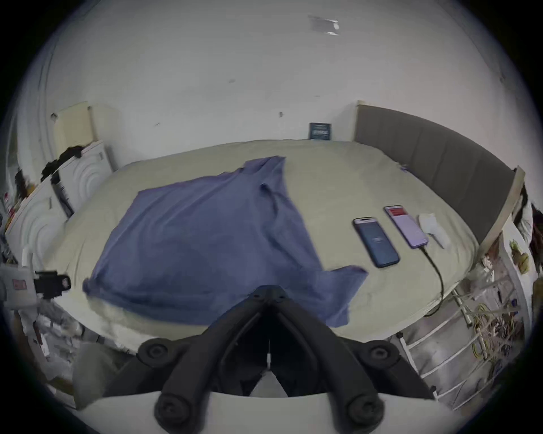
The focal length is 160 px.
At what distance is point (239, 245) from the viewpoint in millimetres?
323

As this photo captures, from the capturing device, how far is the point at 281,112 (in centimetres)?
100.7

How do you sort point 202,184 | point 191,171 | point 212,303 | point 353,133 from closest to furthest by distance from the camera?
point 212,303, point 202,184, point 191,171, point 353,133

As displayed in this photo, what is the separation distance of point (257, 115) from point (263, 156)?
0.513 m

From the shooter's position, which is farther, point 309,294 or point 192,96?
point 192,96

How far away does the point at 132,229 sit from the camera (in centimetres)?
36.9

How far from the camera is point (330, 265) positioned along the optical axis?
0.296m

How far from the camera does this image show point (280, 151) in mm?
816

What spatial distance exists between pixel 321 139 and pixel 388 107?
0.734 metres

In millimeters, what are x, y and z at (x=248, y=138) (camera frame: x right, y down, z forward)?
(-173, -588, 1105)

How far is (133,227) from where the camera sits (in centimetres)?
37.5

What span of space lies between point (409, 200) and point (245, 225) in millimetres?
550

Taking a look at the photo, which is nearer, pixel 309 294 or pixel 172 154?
pixel 309 294

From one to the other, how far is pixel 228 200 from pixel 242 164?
0.978ft

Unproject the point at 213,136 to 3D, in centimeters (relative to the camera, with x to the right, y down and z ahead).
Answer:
(-43.7, -60.8, 106.6)

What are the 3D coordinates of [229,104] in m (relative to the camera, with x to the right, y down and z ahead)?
(-0.301, -0.798, 0.935)

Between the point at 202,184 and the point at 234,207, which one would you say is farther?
the point at 202,184

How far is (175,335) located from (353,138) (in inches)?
60.06

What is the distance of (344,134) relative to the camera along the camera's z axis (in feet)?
3.666

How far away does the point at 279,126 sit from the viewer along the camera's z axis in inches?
42.00

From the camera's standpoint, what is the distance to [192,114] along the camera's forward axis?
93.3 centimetres

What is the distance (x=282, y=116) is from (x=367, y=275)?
1.142m

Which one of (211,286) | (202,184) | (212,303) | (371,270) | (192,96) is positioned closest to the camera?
(212,303)
